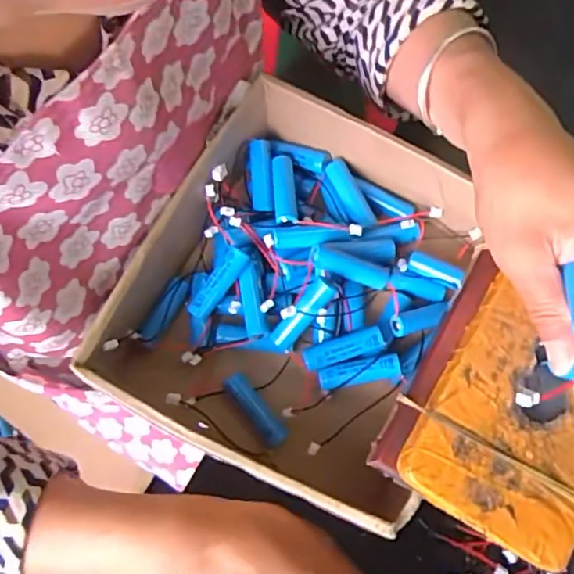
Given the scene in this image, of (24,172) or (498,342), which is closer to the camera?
(24,172)

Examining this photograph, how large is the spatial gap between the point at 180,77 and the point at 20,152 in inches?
3.81

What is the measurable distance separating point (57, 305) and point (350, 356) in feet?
0.541

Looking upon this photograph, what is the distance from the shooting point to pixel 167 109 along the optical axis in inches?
10.66

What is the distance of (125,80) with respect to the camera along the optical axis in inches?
8.97

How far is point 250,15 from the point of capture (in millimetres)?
312

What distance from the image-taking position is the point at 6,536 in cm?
27.9

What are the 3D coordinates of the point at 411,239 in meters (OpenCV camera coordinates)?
(0.081, -0.031, 0.368)

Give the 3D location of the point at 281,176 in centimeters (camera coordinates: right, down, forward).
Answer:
(-0.3, -7.2, 36.9)

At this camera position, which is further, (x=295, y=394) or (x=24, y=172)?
(x=295, y=394)

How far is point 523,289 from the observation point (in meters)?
0.246

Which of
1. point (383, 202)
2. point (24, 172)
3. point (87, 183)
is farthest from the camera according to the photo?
point (383, 202)

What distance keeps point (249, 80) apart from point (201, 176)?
6.6 centimetres

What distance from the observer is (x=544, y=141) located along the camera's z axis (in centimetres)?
24.2

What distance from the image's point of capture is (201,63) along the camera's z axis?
0.942ft

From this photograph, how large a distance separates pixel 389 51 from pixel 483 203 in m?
0.139

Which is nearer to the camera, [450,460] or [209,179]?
[450,460]

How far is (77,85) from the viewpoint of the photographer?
207mm

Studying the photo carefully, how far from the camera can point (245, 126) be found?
14.29 inches

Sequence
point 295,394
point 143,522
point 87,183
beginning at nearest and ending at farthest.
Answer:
point 87,183 → point 143,522 → point 295,394

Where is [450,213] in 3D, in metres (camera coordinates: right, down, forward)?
(0.103, -0.047, 0.359)

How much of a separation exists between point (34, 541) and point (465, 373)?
22.5cm

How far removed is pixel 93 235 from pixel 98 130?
0.072 meters
